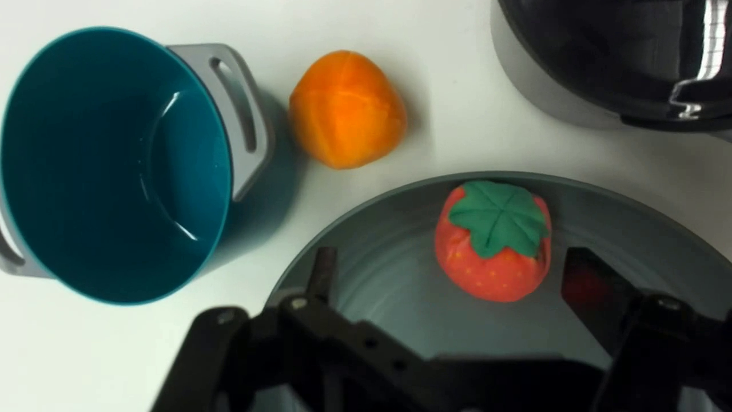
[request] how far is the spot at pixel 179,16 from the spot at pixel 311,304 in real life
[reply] The actual distance between the spot at pixel 311,304 and the spot at pixel 179,16 is close to 21.1 centimetres.
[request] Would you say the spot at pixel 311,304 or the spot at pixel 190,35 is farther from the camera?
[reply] Of the two, the spot at pixel 311,304 and the spot at pixel 190,35, the farther is the spot at pixel 190,35.
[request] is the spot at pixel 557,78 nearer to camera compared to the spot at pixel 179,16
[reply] yep
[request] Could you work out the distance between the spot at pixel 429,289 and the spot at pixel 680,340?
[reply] As the crow flies, the spot at pixel 429,289 to the spot at pixel 680,340 is 13.8 centimetres.
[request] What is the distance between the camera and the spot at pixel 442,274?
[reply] The spot at pixel 442,274 sits 22.1 centimetres from the camera.
